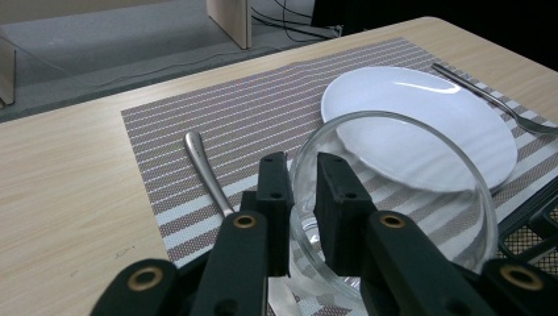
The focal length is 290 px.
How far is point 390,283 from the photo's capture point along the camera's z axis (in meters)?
0.058

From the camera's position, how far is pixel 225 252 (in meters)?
0.061

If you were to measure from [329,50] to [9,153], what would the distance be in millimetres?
405

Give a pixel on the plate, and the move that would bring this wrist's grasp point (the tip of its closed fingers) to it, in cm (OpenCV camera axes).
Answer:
[453, 123], offset (19.0, -4.8, 21.0)

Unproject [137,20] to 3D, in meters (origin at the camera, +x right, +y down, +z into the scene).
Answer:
(-0.951, -0.933, 1.912)

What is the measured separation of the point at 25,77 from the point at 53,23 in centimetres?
63.2

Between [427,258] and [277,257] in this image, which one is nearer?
[427,258]

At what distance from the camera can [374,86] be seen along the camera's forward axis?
357 millimetres

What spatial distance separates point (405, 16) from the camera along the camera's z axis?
129.3 cm

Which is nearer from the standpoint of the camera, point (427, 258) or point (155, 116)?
point (427, 258)

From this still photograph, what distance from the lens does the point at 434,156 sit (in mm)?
154

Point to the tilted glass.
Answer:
[396, 198]

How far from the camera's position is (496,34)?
3.290 feet

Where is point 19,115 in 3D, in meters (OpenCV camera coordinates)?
(-1.116, -0.186, 1.218)

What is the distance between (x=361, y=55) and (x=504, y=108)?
19.7 centimetres

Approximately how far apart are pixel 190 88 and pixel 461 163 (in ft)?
0.997

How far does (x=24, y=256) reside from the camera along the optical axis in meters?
0.207

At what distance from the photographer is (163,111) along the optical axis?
1.052 feet

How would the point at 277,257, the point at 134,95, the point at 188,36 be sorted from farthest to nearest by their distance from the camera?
the point at 188,36 > the point at 134,95 > the point at 277,257
